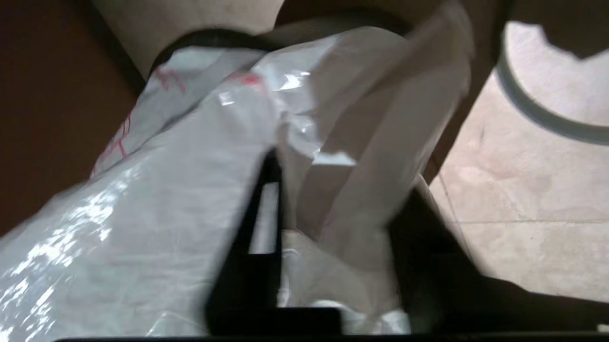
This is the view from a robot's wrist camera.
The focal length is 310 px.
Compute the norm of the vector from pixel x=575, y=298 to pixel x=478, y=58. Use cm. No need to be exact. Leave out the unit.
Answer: 40
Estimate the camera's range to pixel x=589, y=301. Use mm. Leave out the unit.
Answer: 447
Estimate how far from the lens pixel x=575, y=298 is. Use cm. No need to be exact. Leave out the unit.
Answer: 46
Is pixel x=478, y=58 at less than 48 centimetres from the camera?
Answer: yes
